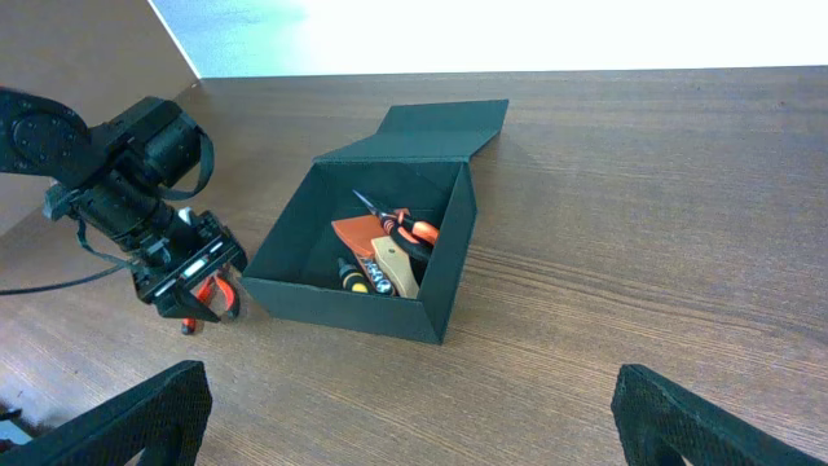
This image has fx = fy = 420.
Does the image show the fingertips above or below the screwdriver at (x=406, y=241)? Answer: below
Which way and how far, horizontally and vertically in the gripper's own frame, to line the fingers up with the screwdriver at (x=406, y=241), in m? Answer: left by 0.006 / down by 0.134
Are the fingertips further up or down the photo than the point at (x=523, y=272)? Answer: down
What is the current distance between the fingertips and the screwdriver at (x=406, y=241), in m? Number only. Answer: 0.377
